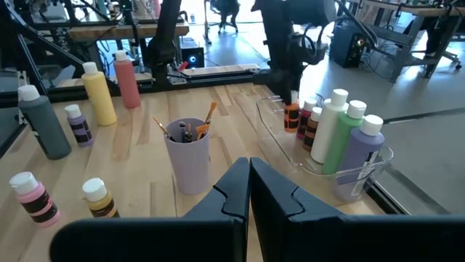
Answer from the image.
Question: Between the white cap @ <23, 182> and the yellow bottle @ <94, 80>, which one has the shorter length in reality?
Answer: white cap

Question: Is the white cap @ <23, 182> supposed to come closer to the camera or go farther from the camera to get to the yellow bottle @ <94, 80>?
Answer: farther

Question: To get the white cap @ <23, 182> to the horizontal middle of the wrist-camera image, which way does it need to be moved sideways?
Answer: right

Question: Looking at the frame, which way is the yellow bottle @ <94, 80> from the small pink bottle @ <33, 196>, up or down?
Answer: up

Question: Camera stays still; the small pink bottle @ <33, 196> moves. Right or left to be horizontally centred?
Answer: right

